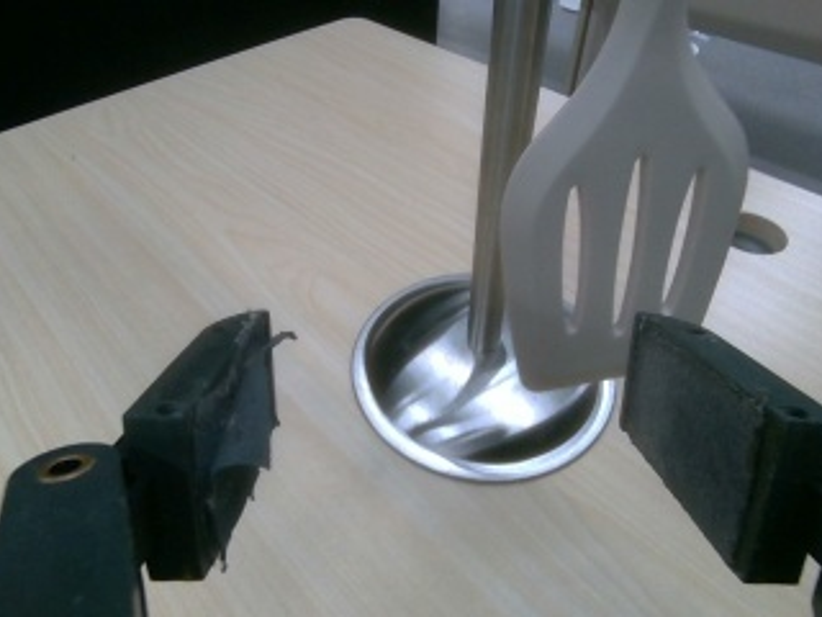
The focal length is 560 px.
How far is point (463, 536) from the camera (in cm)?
25.4
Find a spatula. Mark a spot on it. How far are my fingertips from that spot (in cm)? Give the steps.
Where the fingertips would meet: at (441, 340), depth ≈ 11.2 cm
Spatula: at (646, 122), depth ≈ 14.8 cm
Ahead = object depth − fingertip depth = 14.8 − 11.2 = 3.6 cm
Right of the fingertips ≈ 5.7 cm
Down from the fingertips ≈ -5.6 cm
Straight-line distance = √(ahead² + right² + down²) = √(3.6² + 5.7² + (-5.6)²) = 8.8 cm
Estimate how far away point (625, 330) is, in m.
0.182
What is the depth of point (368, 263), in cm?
38.0
